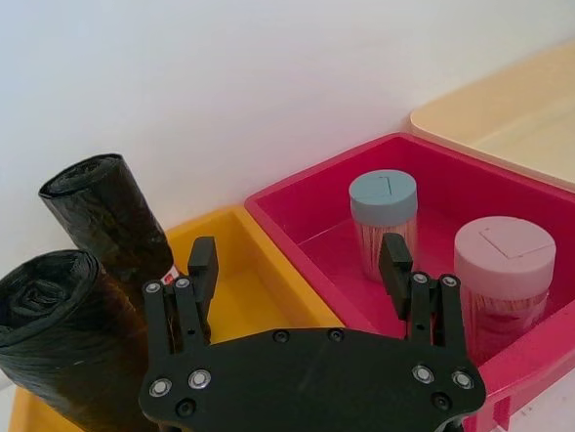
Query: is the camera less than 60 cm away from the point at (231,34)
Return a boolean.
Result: True
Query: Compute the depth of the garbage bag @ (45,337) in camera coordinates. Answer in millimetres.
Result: 126 mm, roughly.
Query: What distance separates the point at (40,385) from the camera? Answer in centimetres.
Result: Around 14 cm.
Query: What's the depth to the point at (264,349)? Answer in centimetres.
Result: Its depth is about 12 cm.
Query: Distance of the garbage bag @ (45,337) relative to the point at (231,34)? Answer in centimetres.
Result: approx 27 cm
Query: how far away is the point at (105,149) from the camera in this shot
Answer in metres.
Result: The depth is 0.31 m.
